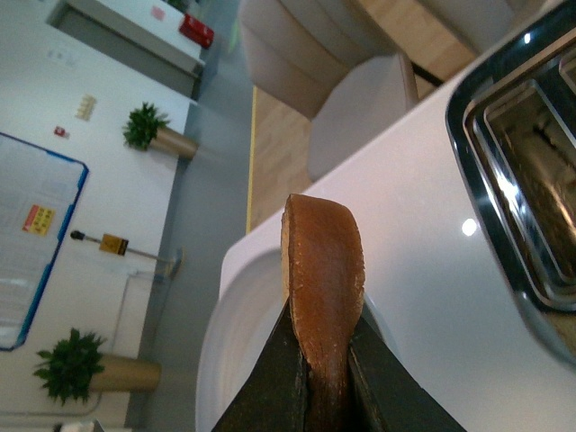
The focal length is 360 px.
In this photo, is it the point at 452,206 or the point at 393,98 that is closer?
the point at 452,206

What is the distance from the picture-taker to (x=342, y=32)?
119.3cm

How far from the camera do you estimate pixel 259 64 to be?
4.221ft

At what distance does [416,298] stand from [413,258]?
0.058 metres

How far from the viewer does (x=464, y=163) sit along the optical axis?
27.8cm

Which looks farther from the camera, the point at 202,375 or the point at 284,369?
the point at 202,375

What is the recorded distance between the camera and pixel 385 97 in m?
1.139

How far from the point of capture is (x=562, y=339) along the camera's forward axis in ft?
0.628

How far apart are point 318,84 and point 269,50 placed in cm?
23.1

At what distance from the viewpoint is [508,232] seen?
0.761ft

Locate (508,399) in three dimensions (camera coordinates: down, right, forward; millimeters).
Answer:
(185, 228, 367)

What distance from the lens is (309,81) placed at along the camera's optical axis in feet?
4.535

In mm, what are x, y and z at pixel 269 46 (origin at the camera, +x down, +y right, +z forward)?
(-619, -66, 1270)

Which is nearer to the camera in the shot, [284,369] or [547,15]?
[284,369]

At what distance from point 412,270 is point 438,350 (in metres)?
0.115

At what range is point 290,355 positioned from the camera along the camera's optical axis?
7.2cm

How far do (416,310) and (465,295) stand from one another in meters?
0.072

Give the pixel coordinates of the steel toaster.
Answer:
(527, 171)
